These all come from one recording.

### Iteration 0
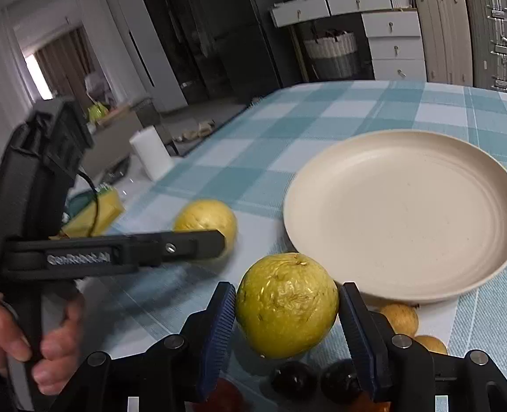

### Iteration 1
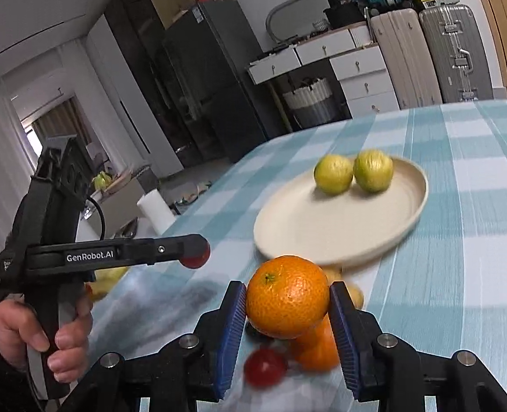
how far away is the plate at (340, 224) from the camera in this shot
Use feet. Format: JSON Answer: {"estimate_ft": 0.9}
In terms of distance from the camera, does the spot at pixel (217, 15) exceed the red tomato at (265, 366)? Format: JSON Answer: {"estimate": true}
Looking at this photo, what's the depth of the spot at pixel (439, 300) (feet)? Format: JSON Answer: {"estimate_ft": 0.5}
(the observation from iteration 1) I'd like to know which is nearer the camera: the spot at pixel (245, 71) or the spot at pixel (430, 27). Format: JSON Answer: {"estimate": "spot at pixel (430, 27)"}
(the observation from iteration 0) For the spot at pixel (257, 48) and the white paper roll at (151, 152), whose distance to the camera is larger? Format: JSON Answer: {"estimate": "spot at pixel (257, 48)"}
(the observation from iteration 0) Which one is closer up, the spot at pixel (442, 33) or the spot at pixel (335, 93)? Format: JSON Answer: {"estimate": "spot at pixel (335, 93)"}
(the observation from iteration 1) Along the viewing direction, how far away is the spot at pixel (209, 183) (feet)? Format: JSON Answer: {"estimate_ft": 7.3}
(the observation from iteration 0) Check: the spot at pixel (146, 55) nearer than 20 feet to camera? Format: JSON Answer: {"estimate": true}
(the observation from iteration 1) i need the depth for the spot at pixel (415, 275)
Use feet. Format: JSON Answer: {"estimate_ft": 0.6}
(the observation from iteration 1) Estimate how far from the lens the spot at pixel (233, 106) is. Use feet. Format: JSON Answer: {"estimate_ft": 6.9}
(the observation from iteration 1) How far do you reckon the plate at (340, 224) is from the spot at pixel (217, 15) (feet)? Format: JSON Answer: {"estimate_ft": 7.2}
